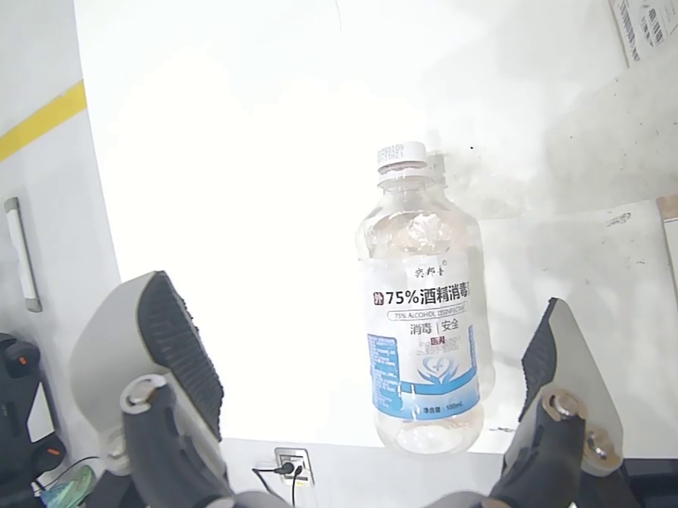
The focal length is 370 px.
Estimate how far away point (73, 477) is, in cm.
142.5
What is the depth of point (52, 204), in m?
1.301
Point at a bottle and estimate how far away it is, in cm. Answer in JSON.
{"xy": [425, 323], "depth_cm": 19.3}
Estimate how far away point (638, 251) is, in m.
0.202
